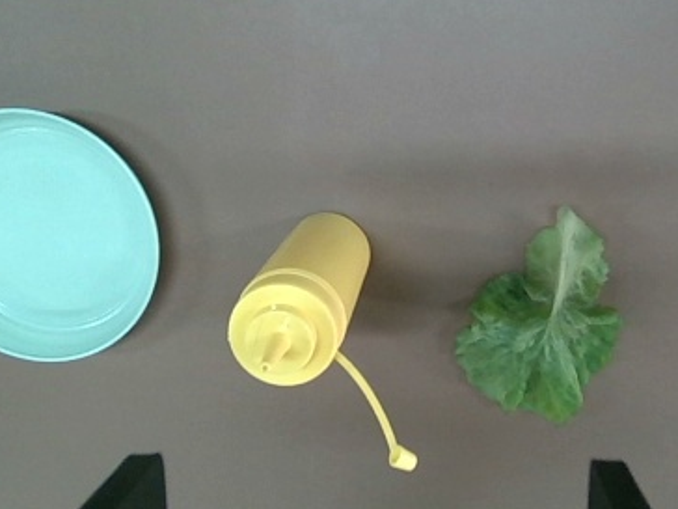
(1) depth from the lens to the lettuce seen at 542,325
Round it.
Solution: 54 centimetres.
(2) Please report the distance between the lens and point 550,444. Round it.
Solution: 58 centimetres.
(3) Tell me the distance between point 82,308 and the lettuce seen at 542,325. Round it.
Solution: 36 centimetres.
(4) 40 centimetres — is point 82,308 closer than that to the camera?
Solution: Nope.
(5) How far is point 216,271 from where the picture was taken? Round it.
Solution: 59 centimetres.
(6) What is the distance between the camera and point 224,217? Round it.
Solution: 57 centimetres.
